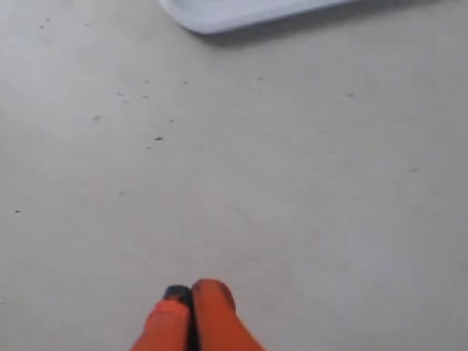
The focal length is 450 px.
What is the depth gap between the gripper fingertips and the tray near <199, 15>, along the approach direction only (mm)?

The approach-axis offset between the TCP and the tray near <199, 15> is 175 mm.

